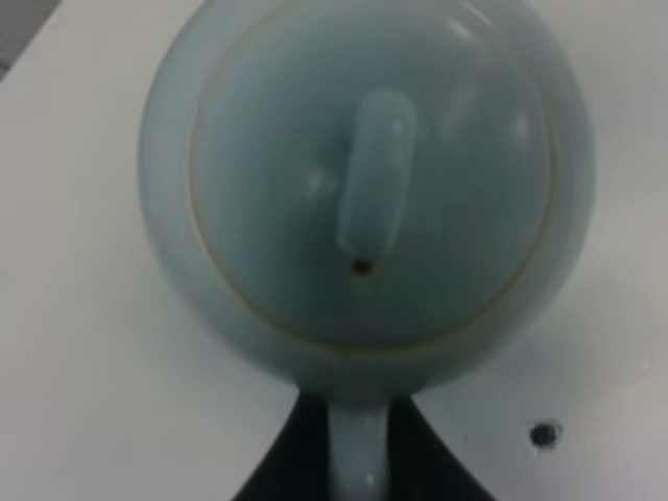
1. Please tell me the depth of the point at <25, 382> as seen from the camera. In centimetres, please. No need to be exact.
approx. 28 centimetres
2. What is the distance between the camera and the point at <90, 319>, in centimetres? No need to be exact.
approx. 27 centimetres
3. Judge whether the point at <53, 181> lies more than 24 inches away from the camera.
no
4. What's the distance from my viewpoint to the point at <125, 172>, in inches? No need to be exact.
approx. 11 inches
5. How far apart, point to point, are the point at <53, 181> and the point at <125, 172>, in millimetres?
approx. 35 millimetres
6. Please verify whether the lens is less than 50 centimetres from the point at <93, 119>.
yes
